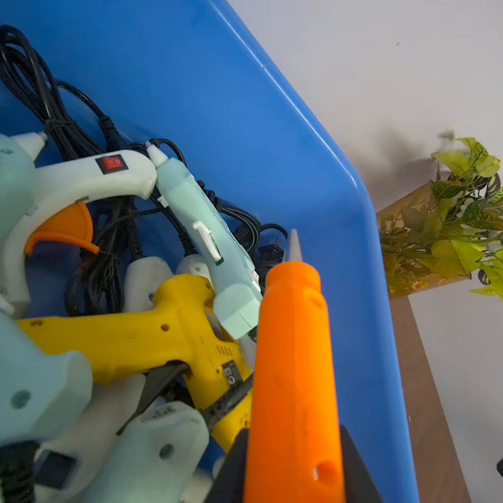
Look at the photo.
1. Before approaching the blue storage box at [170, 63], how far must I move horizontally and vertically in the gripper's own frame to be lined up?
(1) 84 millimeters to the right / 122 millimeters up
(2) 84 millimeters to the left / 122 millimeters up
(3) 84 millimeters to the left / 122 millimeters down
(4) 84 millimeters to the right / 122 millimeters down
(2)
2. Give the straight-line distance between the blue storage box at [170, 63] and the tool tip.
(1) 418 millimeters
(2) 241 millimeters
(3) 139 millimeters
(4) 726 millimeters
(2)
